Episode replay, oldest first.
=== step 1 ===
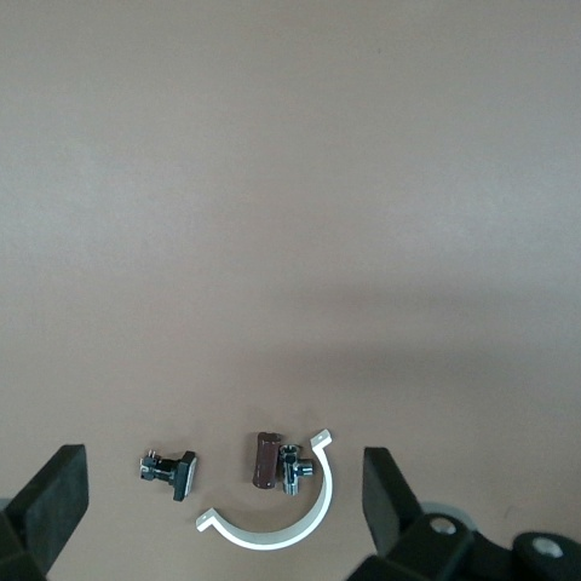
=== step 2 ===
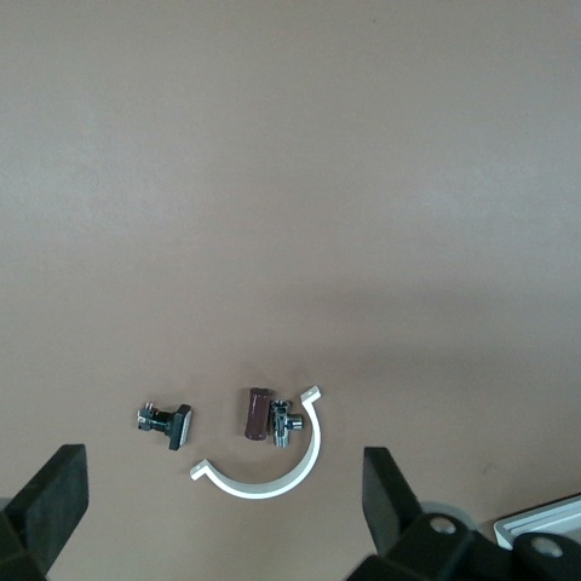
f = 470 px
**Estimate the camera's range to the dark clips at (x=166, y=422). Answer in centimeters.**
59.1cm

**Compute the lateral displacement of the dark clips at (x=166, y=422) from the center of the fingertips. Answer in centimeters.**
left 10.1cm

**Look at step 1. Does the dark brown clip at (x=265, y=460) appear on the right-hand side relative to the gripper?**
yep

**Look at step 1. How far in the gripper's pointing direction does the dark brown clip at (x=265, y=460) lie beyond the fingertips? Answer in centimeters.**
38.4cm

